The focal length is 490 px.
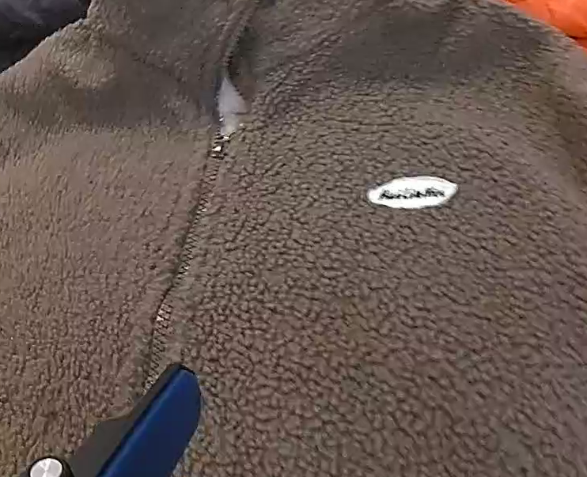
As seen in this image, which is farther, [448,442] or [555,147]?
[555,147]

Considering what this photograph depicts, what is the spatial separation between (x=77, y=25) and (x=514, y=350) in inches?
14.36

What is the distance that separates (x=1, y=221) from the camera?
0.26 metres

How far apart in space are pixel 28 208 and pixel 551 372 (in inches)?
11.11

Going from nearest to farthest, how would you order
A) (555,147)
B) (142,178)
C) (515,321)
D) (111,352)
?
(515,321), (111,352), (555,147), (142,178)

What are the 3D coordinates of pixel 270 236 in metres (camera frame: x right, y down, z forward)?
(-0.011, -0.001, 0.229)

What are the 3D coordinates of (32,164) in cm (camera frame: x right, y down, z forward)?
(-17.7, -4.7, 29.0)

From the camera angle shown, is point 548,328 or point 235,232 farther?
point 235,232

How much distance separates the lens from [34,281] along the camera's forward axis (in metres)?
0.23

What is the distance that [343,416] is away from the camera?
0.16 metres

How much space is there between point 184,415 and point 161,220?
0.489 feet

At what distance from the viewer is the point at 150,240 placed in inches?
9.36

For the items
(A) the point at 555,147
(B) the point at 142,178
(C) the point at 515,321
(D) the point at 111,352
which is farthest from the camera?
(B) the point at 142,178

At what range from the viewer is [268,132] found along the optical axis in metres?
0.28

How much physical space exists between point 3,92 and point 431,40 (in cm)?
31.5

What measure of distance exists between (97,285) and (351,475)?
14.4cm

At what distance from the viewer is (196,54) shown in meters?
0.29

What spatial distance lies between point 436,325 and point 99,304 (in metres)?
0.15

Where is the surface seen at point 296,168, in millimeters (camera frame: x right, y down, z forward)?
(1, -37, 258)

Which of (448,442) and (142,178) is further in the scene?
(142,178)

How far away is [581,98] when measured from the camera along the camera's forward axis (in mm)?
219

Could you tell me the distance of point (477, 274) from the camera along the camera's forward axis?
7.40 inches

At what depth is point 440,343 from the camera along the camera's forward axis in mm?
171
